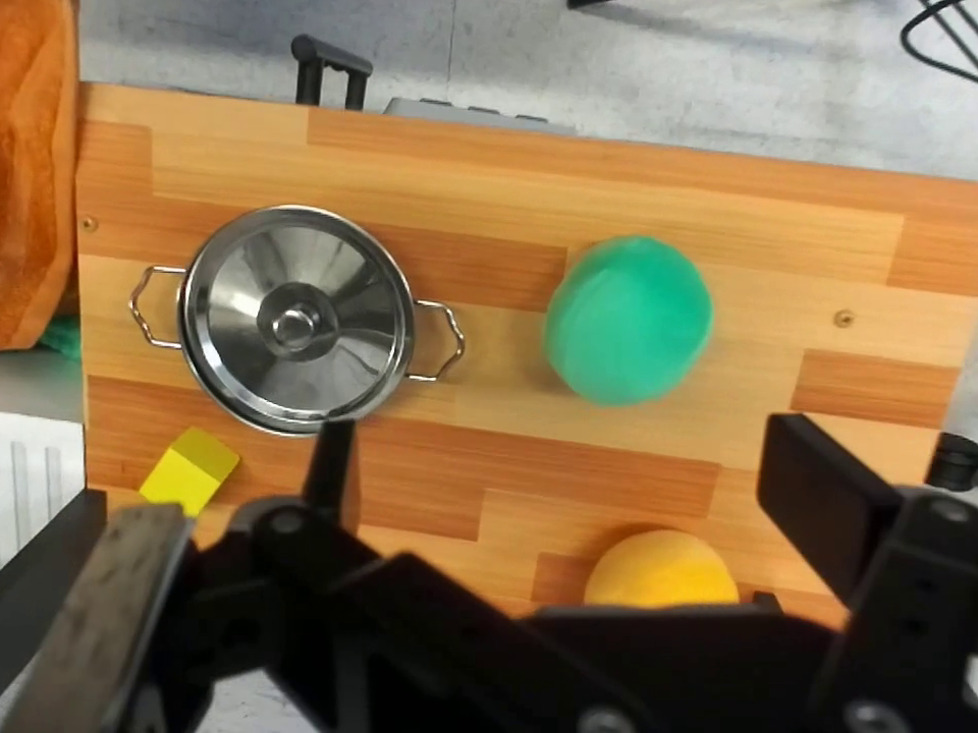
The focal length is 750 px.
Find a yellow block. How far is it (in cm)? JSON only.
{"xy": [191, 470], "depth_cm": 34.5}
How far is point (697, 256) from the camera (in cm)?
32.1
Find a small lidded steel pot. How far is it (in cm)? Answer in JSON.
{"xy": [295, 320], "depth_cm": 32.7}
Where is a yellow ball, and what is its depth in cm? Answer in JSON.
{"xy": [663, 570], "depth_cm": 33.4}
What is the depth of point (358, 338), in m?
0.327
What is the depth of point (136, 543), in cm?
10.4
